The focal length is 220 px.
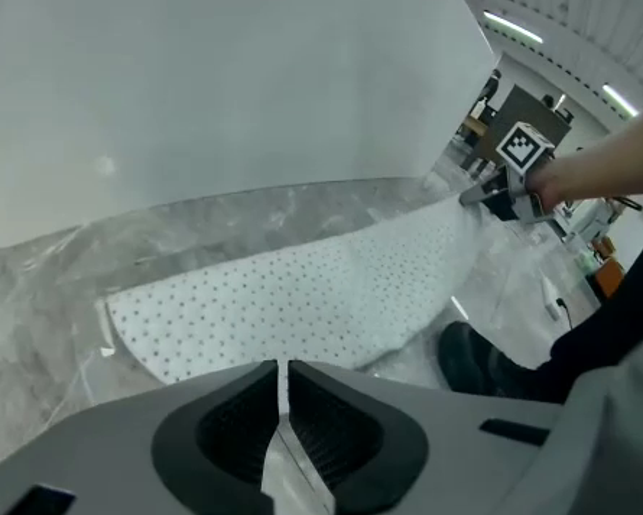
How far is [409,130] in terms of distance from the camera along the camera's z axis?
61.1 cm

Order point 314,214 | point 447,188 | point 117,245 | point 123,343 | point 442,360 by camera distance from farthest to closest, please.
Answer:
point 447,188
point 314,214
point 442,360
point 117,245
point 123,343

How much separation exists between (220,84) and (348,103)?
0.888 ft

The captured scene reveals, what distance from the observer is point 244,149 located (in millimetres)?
350

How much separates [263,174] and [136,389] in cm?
42.0

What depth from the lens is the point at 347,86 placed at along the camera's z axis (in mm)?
367

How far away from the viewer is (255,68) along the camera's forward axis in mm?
248

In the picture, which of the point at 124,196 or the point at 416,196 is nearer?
the point at 124,196

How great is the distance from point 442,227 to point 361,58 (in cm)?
35.1

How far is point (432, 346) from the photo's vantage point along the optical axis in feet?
1.163

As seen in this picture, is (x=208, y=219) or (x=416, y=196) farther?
(x=416, y=196)

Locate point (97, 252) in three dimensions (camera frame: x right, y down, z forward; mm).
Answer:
(-330, -6, 224)

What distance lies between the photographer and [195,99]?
0.760 feet

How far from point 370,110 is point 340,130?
0.093 metres

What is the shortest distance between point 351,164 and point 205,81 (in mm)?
429

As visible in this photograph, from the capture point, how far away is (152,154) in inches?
9.73

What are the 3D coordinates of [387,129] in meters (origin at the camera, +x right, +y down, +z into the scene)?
(0.190, -0.344, 0.547)

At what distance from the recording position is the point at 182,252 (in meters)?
0.288

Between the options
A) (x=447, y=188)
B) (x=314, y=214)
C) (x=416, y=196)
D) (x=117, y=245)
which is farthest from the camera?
(x=447, y=188)

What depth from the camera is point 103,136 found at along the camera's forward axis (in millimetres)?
178

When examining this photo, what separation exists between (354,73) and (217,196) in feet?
1.187

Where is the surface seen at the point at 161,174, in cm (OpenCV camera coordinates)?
(-25.4, -13.6, 28.0)
